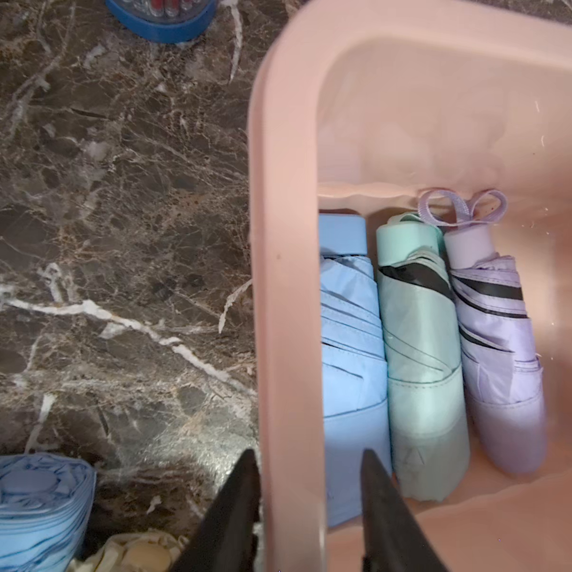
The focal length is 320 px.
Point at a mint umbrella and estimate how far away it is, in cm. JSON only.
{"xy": [421, 355], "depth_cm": 18.3}
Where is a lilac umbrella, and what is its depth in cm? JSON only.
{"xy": [501, 346], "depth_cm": 19.7}
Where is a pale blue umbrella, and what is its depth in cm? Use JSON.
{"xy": [350, 346], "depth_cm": 17.6}
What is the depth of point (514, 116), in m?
0.116
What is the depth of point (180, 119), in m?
0.197
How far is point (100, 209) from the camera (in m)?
0.185
